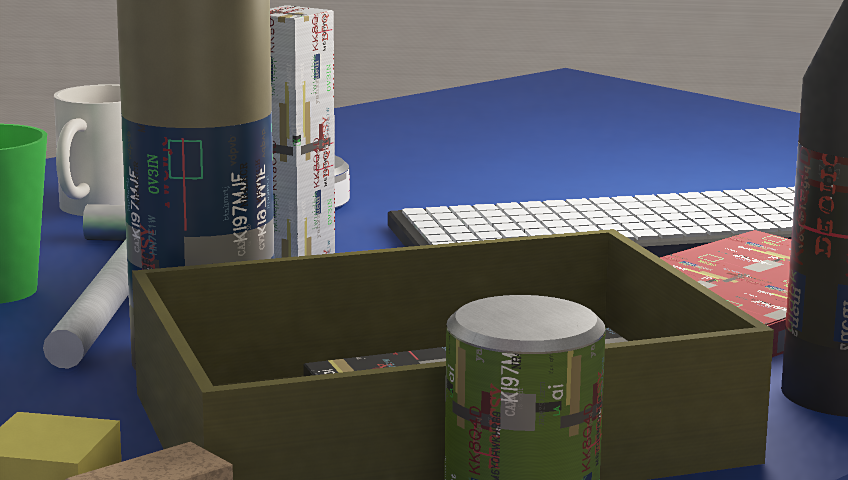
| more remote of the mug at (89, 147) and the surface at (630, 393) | the mug at (89, 147) |
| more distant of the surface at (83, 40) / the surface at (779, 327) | the surface at (83, 40) |
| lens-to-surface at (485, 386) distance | 79 cm |
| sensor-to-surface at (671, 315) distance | 101 cm |
